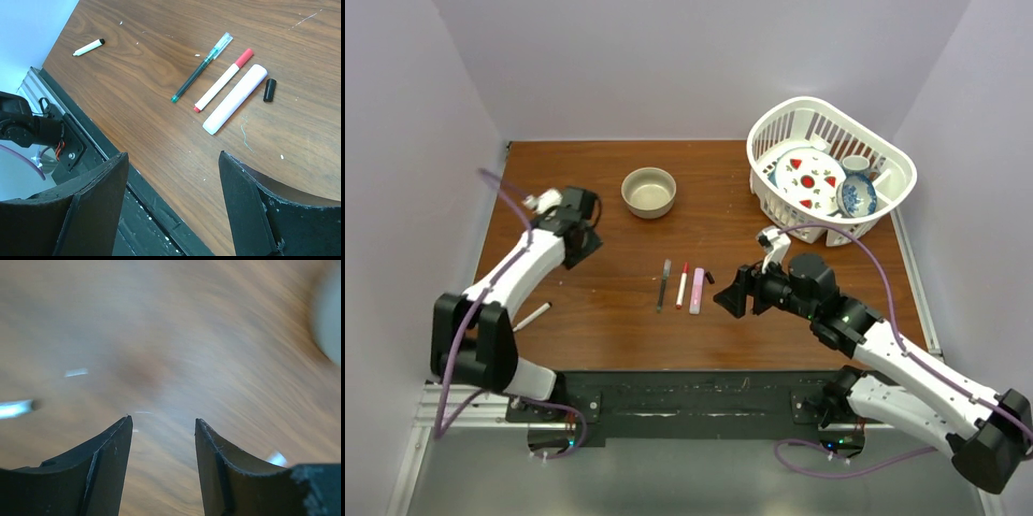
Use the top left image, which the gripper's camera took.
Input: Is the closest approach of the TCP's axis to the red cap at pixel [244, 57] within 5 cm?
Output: no
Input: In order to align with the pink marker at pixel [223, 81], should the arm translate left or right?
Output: right
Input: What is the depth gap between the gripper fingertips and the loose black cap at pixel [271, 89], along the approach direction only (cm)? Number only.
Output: 14.4
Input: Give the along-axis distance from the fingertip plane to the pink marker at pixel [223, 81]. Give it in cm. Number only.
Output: 18.3
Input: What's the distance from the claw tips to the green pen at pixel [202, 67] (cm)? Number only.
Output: 23.8
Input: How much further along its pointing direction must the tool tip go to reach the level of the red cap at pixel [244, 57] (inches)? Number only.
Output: 7.9
